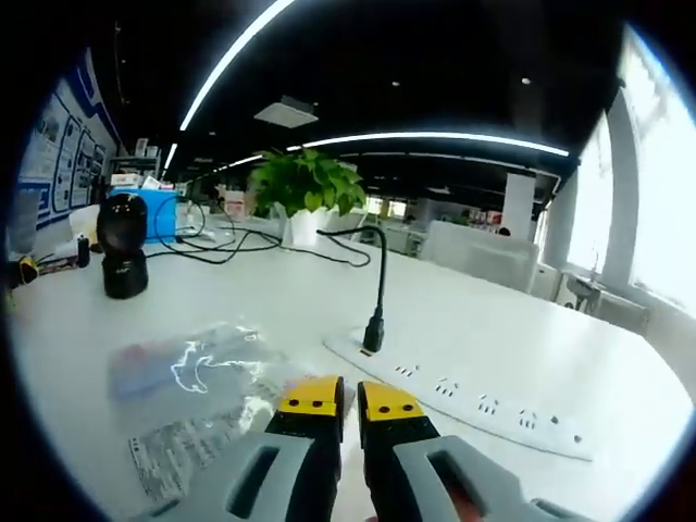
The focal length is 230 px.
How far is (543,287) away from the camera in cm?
193.3

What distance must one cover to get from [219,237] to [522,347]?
0.788m

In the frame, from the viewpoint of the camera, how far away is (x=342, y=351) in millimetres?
211

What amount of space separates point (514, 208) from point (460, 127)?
2.019m

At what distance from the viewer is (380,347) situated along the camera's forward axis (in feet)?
0.716

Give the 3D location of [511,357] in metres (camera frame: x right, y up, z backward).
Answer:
(0.187, -0.111, -0.228)

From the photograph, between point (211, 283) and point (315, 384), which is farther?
point (211, 283)

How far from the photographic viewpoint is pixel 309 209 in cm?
58.4

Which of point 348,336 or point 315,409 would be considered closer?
point 315,409

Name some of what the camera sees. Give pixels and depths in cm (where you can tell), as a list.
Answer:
- blue box [152, 212]
- leafy potted plant [307, 189]: 59.7 cm
- white bench [325, 305]: 31.2 cm
- white power strip [457, 397]: 16.2 cm

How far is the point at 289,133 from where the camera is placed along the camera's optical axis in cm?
419.3

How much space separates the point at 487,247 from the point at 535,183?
474.6 centimetres

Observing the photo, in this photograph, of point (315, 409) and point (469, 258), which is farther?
point (469, 258)

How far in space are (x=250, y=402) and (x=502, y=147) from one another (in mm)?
4553

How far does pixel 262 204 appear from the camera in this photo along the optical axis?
25.55 inches

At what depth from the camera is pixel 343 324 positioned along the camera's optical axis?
0.268m

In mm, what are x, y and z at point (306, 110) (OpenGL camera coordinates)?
(-938, 2662, -3139)

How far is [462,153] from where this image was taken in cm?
387.2
